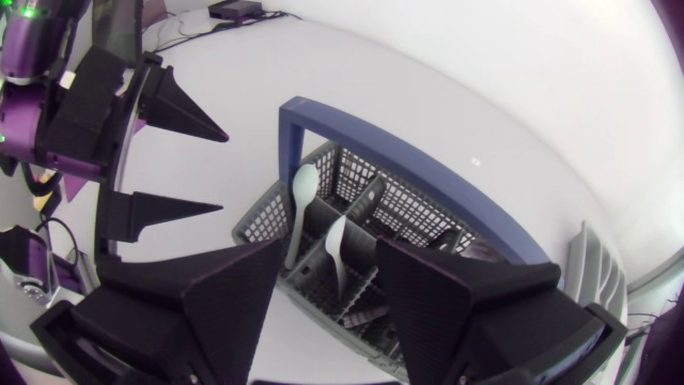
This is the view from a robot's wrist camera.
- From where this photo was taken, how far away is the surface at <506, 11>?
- around 0.352 m
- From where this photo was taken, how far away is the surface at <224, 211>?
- around 0.317 m
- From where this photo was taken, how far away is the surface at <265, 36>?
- around 0.636 m
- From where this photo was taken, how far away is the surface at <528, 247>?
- around 0.086 m
